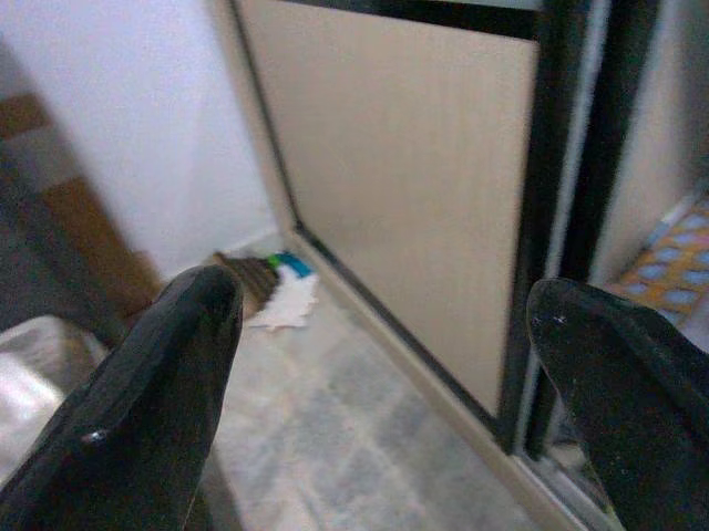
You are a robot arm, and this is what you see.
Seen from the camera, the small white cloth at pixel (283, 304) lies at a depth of 1.101 m.
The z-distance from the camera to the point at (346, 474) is 0.790 m.
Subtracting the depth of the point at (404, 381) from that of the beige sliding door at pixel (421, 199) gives -0.310 m.
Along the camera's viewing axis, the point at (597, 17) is 0.306 m out.
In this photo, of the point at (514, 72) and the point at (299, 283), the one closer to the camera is the point at (514, 72).
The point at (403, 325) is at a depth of 0.859 m.
